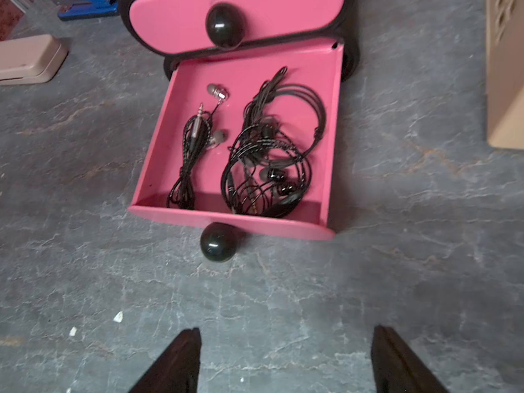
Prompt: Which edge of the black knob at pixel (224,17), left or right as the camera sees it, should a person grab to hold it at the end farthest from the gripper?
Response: Left

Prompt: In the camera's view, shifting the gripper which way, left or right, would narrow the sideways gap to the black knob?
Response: Left

